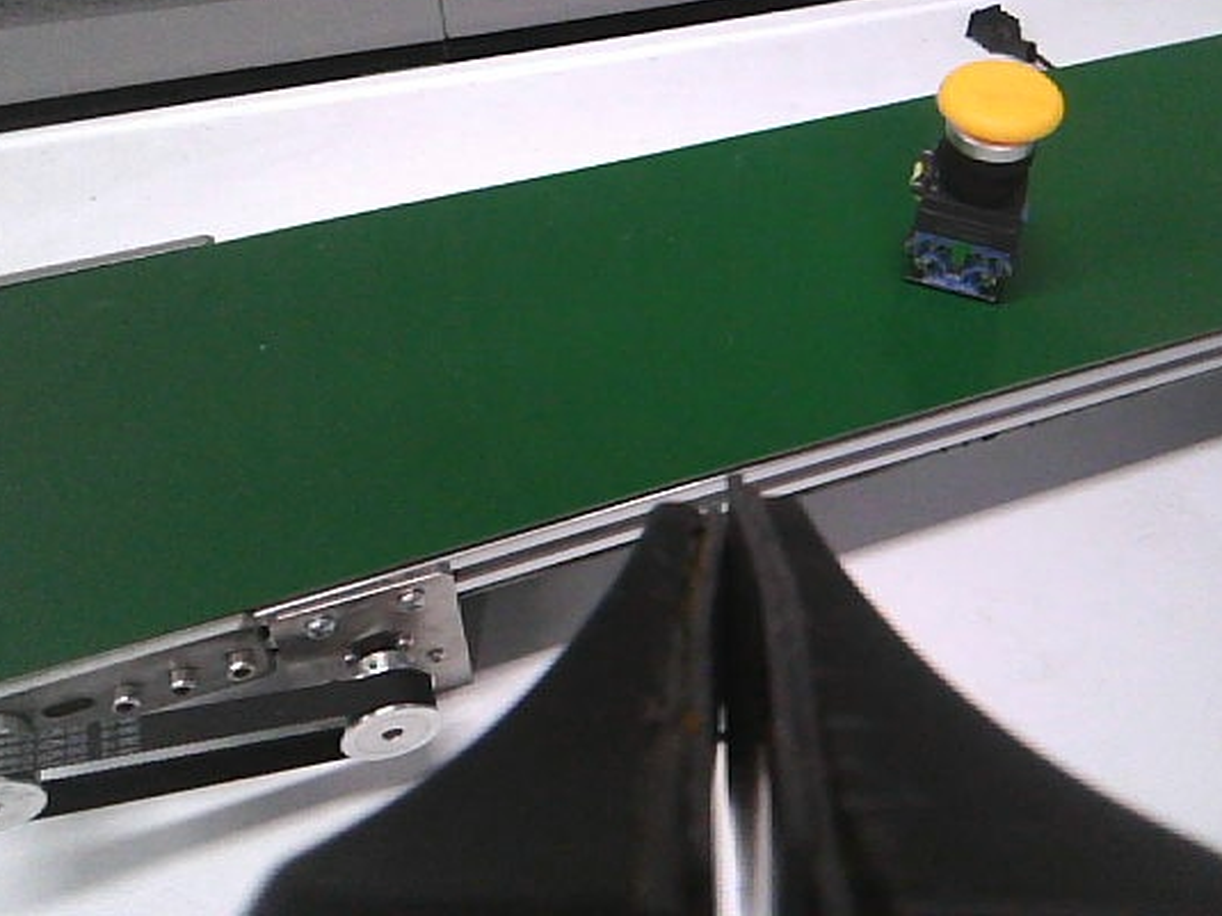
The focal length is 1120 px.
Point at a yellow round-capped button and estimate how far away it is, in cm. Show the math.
Pixel: (994, 99)
Edge pixels: (937, 101), (1063, 101)
Apparent span = 1063 − 937 = 126 px
Actual span ≈ 3.7 cm
Depth = focal length × actual span ÷ apparent span = 1120 × 3.7 ÷ 126 = 32.9 cm
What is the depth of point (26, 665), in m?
0.287
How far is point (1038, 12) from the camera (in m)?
0.636
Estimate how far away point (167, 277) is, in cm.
38.1
